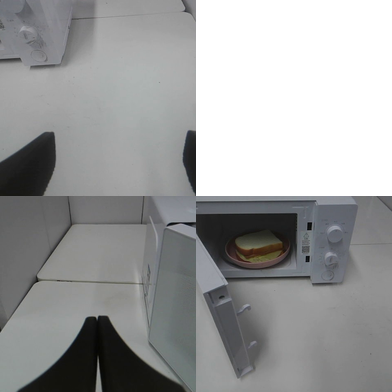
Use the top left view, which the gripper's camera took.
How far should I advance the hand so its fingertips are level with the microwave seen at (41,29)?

Around 372 mm to go.

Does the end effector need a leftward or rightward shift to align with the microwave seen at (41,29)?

Left, judging by the image.

